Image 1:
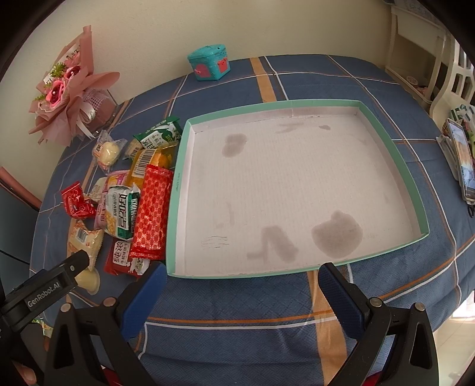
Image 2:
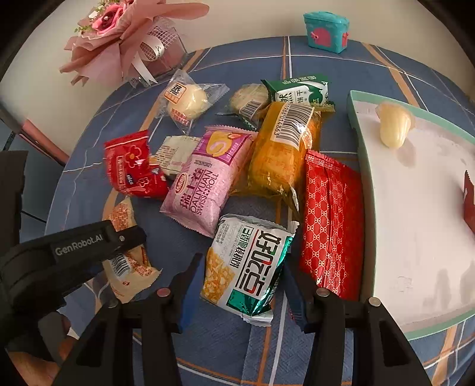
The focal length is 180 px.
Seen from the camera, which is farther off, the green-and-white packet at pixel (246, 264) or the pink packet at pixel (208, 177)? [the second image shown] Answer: pink packet
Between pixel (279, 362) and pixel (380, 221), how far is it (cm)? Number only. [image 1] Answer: 18.9
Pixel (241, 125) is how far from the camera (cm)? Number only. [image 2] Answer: 19.1
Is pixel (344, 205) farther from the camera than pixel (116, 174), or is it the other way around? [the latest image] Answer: pixel (116, 174)
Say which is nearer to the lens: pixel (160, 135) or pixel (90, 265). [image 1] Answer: pixel (90, 265)
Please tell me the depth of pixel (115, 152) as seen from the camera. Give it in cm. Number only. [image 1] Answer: 29.0
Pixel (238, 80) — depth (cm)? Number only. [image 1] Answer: 33.9
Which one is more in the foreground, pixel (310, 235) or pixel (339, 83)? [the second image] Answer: pixel (310, 235)
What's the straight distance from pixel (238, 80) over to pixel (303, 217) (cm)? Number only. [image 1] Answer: 34.3
